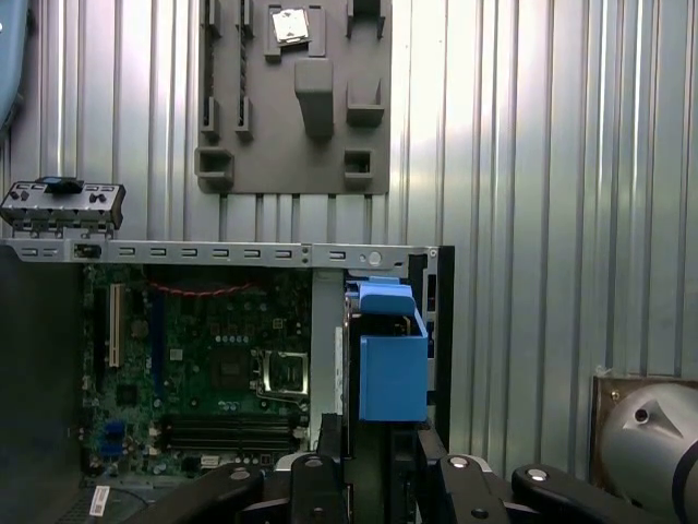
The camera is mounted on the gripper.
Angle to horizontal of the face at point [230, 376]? 1 degree
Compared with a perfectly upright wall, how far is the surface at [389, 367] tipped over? 88 degrees
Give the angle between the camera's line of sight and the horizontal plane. 89 degrees
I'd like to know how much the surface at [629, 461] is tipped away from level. 73 degrees
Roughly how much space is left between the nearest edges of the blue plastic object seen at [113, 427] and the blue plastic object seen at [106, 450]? 1 centimeter
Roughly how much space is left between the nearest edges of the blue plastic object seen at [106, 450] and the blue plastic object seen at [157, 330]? 6 centimeters
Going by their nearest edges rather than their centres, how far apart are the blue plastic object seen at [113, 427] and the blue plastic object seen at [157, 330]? 5 centimeters
